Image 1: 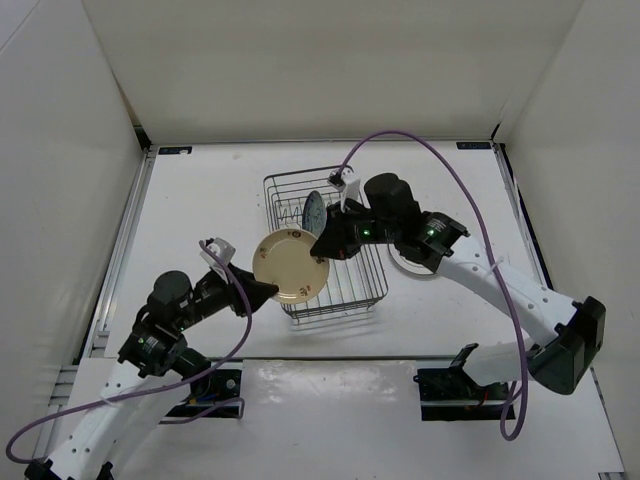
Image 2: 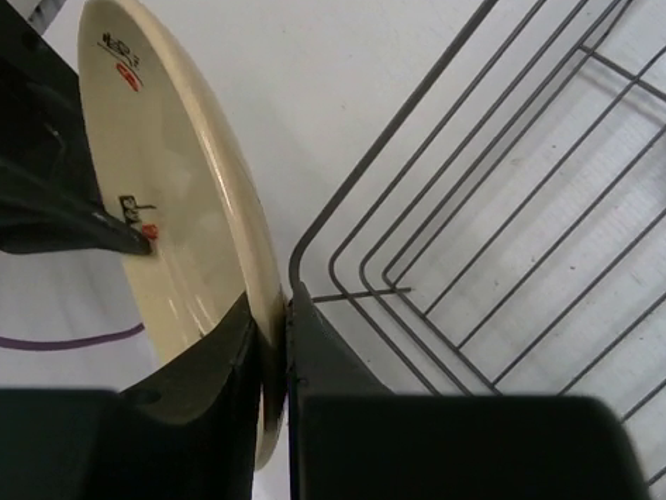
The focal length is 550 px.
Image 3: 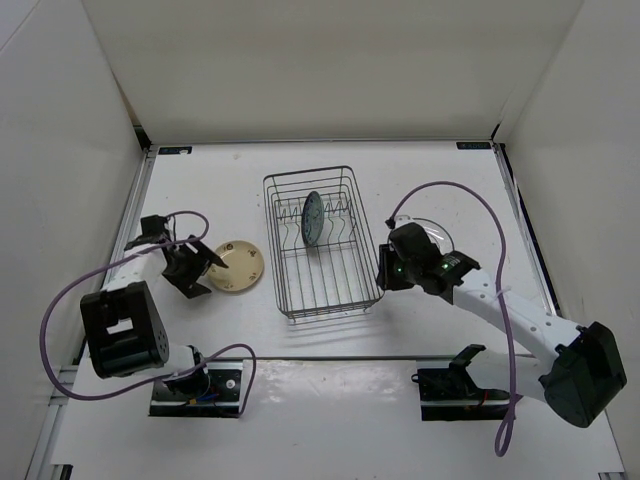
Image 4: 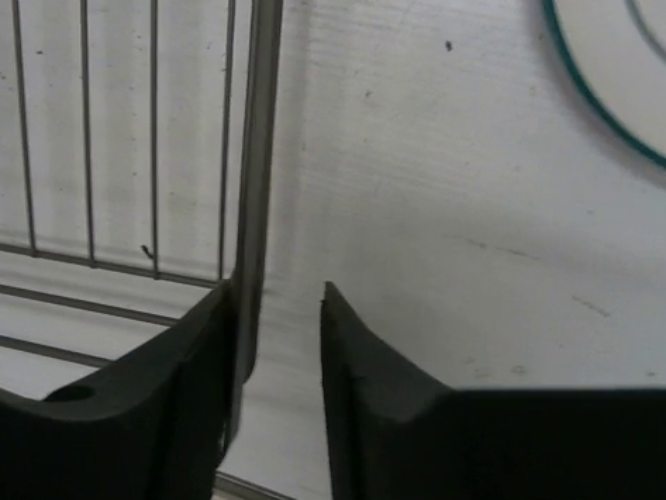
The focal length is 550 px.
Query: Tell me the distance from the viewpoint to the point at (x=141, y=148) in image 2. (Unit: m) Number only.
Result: 0.216
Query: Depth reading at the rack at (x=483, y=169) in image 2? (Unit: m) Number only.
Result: 0.386
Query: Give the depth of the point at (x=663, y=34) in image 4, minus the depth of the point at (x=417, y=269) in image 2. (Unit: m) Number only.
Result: -0.214
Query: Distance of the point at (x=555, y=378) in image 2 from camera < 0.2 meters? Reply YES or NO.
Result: NO.
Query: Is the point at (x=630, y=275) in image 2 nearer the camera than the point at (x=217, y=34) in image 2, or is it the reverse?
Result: point at (x=630, y=275) in image 2
